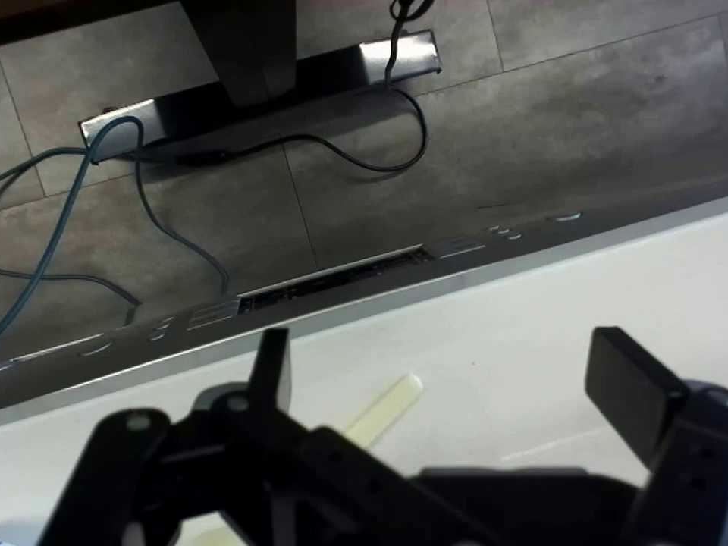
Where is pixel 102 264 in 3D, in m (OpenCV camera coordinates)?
(-0.517, -0.017, 1.077)

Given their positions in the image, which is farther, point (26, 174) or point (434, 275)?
point (26, 174)

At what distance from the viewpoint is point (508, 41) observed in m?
1.125

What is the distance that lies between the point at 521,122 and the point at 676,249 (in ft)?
3.103

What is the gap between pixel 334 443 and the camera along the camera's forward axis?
3.72 inches

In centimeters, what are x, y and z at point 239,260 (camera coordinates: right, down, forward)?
(-25.2, -2.5, 111.1)

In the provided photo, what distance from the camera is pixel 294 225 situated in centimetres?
111.6

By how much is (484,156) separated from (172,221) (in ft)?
2.102

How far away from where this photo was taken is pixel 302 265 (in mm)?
1126

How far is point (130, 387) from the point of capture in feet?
0.798

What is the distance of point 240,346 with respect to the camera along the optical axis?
10.01 inches

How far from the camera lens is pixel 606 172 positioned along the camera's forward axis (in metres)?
1.176

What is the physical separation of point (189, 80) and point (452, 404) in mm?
975

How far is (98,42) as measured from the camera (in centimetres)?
102.3

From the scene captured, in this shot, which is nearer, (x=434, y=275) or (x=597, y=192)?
(x=434, y=275)

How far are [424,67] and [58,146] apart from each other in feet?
2.310

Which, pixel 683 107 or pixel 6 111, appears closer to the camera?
pixel 6 111
